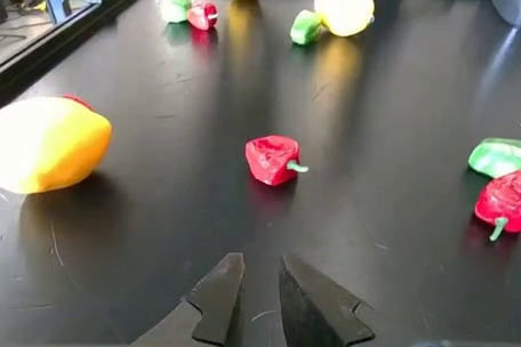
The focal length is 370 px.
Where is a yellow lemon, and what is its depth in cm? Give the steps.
Position in the image: (41, 140)
Opposite edges: (42, 97), (42, 191)
Apparent size = 191 − 97 = 94 px
Real size ≈ 5.8 cm
Depth = focal length × real size ÷ apparent size = 370 × 5.8 ÷ 94 = 22.8 cm
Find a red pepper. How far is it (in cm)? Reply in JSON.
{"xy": [511, 203], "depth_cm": 19.2}
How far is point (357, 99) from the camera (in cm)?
30.8
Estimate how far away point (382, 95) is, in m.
0.310
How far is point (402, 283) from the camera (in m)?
0.184
